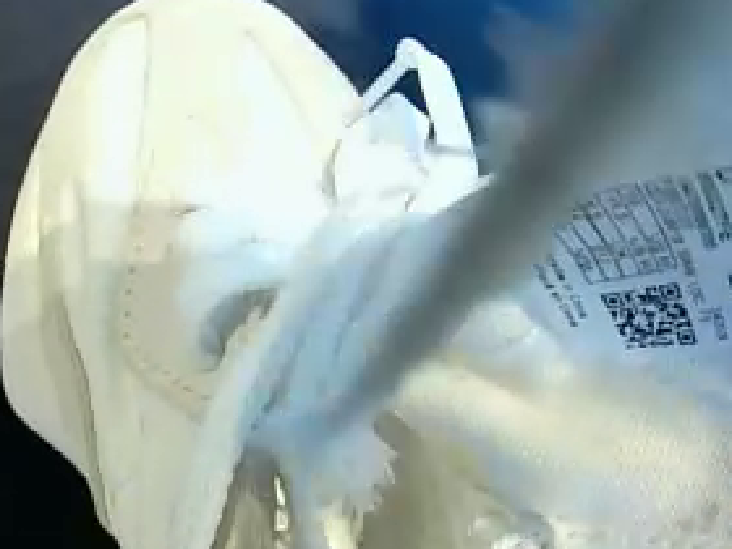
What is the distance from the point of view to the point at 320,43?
224mm

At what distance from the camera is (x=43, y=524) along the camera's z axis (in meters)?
0.115

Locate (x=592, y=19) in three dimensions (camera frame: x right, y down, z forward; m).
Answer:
(0.206, -0.221, 0.409)

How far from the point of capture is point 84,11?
174mm

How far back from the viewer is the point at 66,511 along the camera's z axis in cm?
12.0

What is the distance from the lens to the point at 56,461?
12.2 centimetres

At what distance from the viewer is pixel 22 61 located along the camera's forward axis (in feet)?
0.507

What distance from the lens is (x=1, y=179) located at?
139 mm

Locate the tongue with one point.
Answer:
(720, 364)

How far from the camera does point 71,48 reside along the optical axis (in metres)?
0.166
